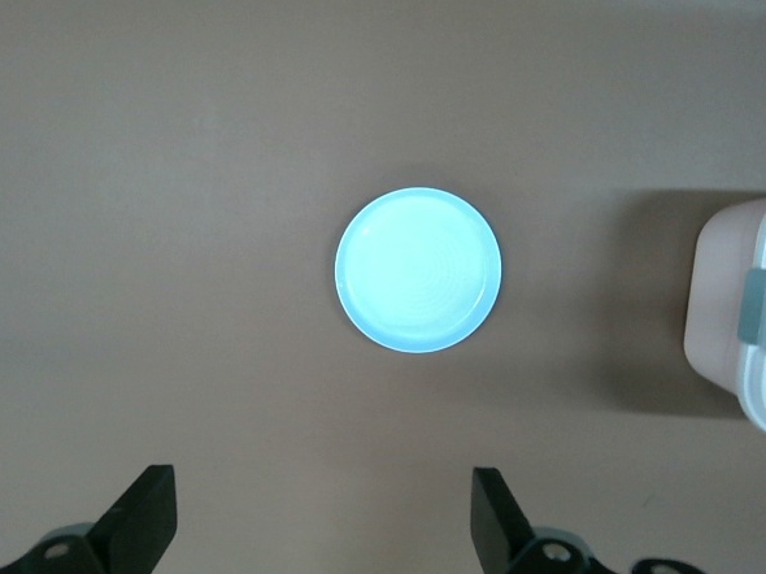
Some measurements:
- I need to center on the blue plate near (418, 255). Shift left or right?
= right
- What distance along the pointing axis separates the jaws from the blue plate near (418, 255), in cm? Leave out the unit.
= 42.0
